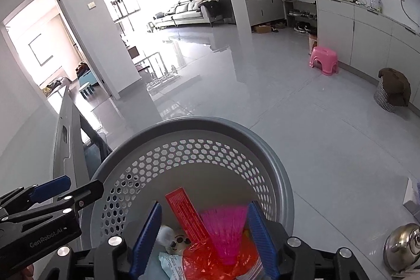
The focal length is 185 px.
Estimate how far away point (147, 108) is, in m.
1.77
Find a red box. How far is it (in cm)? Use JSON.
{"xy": [185, 216], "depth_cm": 31.5}
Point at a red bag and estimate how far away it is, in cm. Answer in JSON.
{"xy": [213, 270], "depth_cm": 19.5}
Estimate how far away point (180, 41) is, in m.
3.14
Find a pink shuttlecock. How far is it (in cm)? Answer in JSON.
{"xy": [227, 228], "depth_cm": 23.6}
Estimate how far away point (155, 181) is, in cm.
32.9
